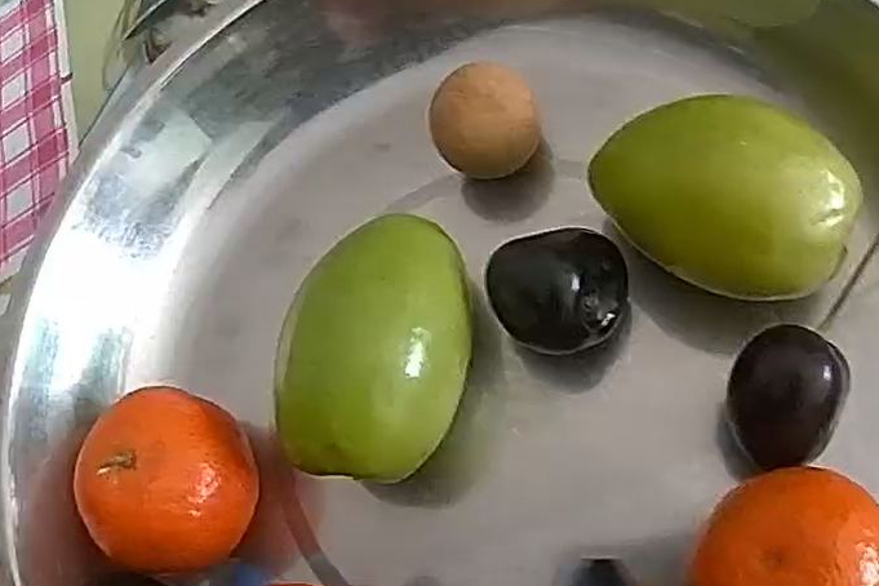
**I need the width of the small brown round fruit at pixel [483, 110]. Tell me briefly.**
Somewhere near 0.024 meters.

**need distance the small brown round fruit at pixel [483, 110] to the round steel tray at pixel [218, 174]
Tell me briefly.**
Roughly 0.073 meters.

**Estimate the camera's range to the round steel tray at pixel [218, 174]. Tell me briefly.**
Approximately 0.196 meters.

